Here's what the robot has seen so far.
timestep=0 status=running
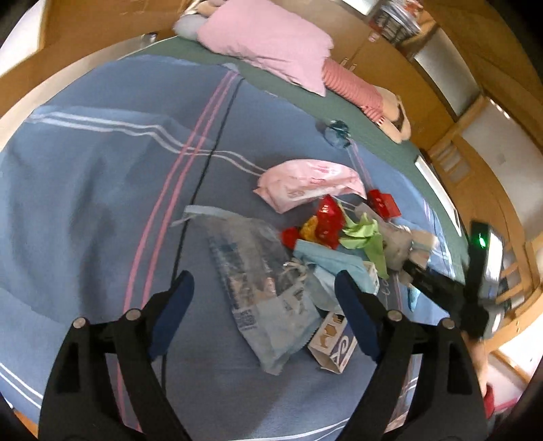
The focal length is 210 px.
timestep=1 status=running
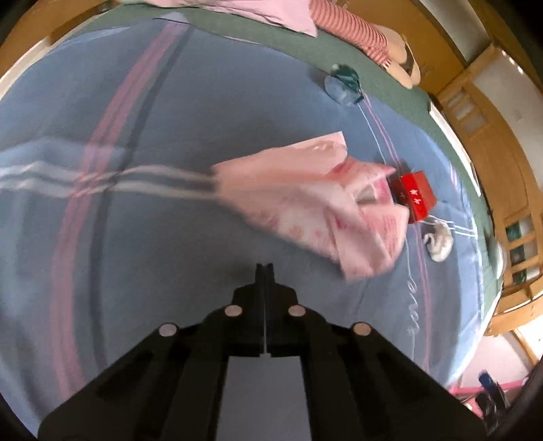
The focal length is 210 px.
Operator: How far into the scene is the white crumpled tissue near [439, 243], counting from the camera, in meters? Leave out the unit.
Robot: 0.199
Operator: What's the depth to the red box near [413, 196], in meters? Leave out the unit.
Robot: 0.189
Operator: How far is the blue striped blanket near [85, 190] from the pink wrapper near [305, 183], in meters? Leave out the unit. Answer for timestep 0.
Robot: 0.240
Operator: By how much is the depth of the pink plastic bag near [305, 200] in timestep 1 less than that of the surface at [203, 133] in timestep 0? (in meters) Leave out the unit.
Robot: 0.148
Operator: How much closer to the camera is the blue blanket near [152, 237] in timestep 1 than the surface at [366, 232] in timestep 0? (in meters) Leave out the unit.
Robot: 0.126
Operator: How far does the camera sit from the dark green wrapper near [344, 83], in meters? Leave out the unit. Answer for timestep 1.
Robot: 0.216
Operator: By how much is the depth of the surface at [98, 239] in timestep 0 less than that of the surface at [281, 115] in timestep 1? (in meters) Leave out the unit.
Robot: 0.060
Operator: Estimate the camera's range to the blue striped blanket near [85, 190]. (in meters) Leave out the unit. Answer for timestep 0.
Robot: 0.145
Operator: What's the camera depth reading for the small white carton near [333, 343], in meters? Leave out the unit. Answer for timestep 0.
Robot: 0.157
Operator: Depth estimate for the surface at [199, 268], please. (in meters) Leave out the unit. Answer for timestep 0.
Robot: 0.173
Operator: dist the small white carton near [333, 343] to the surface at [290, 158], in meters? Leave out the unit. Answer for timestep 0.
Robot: 0.262
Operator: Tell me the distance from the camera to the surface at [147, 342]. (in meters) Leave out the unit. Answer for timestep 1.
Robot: 0.056
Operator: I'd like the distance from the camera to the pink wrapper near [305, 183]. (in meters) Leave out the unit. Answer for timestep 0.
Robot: 0.239
